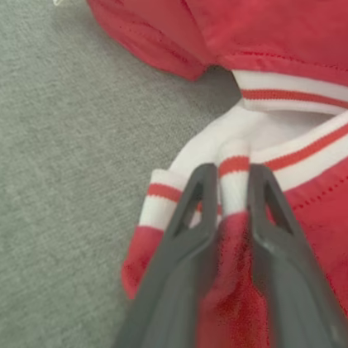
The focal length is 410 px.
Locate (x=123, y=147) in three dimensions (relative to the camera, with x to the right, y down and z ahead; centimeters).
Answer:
(-1.8, -1.0, 14.8)

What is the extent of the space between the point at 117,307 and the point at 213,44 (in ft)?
0.28

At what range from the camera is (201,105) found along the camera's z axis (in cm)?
16.5

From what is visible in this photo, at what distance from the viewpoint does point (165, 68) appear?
0.17 meters

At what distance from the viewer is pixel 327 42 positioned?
0.386ft

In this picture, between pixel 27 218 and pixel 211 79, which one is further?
pixel 211 79

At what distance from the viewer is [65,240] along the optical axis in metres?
0.12

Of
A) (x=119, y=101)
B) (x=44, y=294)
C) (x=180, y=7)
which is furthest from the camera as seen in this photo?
(x=119, y=101)

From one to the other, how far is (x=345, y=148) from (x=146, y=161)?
0.07 meters

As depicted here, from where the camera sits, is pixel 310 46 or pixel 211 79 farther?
pixel 211 79

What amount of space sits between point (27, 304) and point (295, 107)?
9.6cm

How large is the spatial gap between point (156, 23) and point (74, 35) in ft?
0.18

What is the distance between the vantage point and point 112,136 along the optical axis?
0.494 feet

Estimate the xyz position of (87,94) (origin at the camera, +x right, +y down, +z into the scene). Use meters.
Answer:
(-0.034, -0.032, 0.163)

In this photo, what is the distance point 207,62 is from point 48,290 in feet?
0.30

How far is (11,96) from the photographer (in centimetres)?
15.8

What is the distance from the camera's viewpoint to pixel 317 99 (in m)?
0.12

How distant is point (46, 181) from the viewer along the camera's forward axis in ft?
0.45

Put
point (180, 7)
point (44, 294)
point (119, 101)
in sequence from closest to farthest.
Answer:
1. point (44, 294)
2. point (180, 7)
3. point (119, 101)

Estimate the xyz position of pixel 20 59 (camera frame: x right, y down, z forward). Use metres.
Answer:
(-0.064, -0.048, 0.172)

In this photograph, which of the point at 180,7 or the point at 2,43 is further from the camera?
the point at 2,43

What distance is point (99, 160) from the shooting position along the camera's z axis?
143mm

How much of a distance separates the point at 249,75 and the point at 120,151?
0.05 metres
